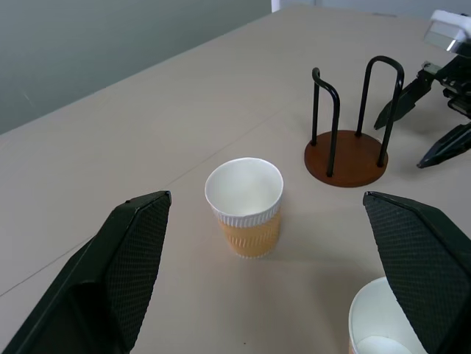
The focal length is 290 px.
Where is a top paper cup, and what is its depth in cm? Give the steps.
Position in the image: (244, 188)
Edges: (205, 192), (281, 192)
Size in pixels = 281 - 205 = 76 px
Actual size ≈ 7.0 cm
Distance from the camera = focal length * actual size / size in pixels = 290 * 7.0 / 76 = 26.7 cm
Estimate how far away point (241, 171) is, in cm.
29.2
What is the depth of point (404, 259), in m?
0.080
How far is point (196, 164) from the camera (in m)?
0.427
